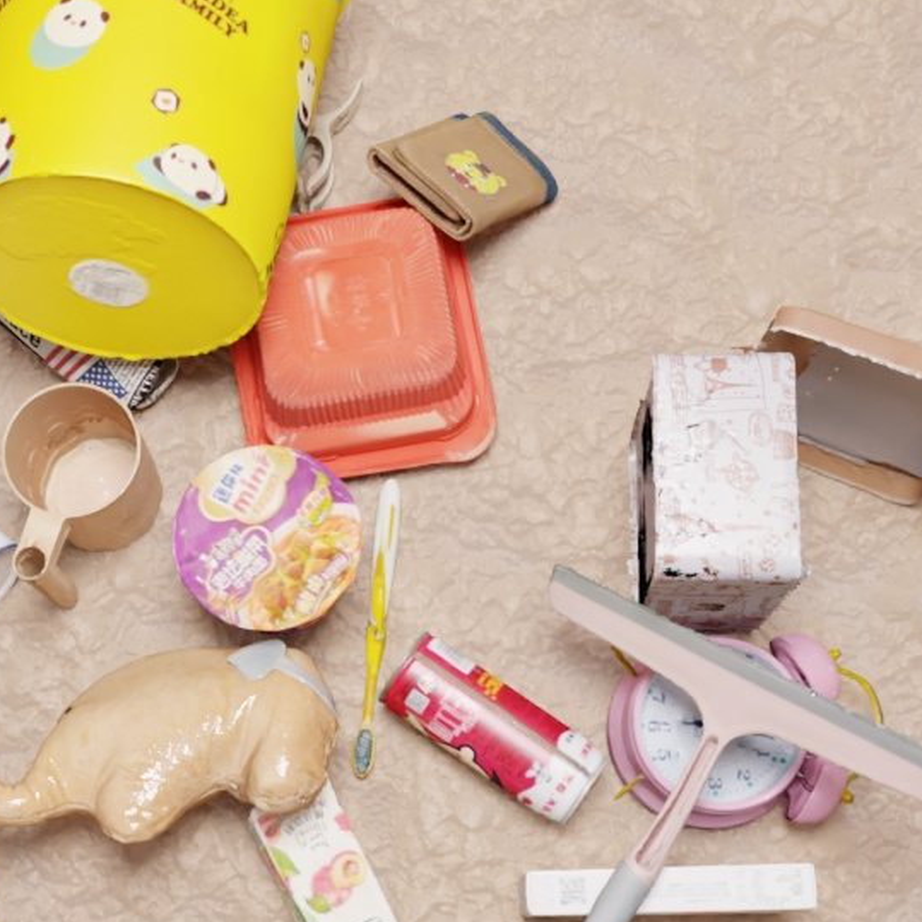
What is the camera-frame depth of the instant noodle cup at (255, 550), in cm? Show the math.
Edges: (172, 538), (362, 538)
Physical span across the line of sight ≈ 11.6 cm
Span in pixels = 362 - 172 = 190 px
Focal length ≈ 1570 px
Distance from the camera = focal length × physical span / span in pixels = 1570 × 11.6 / 190 = 95.9 cm
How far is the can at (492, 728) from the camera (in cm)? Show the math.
Edges: (400, 667), (586, 793)
Physical span across the line of sight ≈ 13.5 cm
Span in pixels = √((586 - 400)² + (793 - 667)²) = 225 px
Distance from the camera = focal length × physical span / span in pixels = 1570 × 13.5 / 225 = 94.2 cm
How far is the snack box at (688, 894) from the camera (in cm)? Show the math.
Edges: (523, 894), (817, 886)
Physical span across the line of sight ≈ 16.8 cm
Span in pixels = √((817 - 523)² + (894 - 886)²) = 294 px
Distance from the camera = focal length × physical span / span in pixels = 1570 × 16.8 / 294 = 89.7 cm
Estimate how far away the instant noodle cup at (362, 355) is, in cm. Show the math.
Edges: (362, 203), (362, 476)
Physical span across the line of sight ≈ 17.4 cm
Span in pixels = 476 - 203 = 273 px
Distance from the camera = focal length × physical span / span in pixels = 1570 × 17.4 / 273 = 100.1 cm
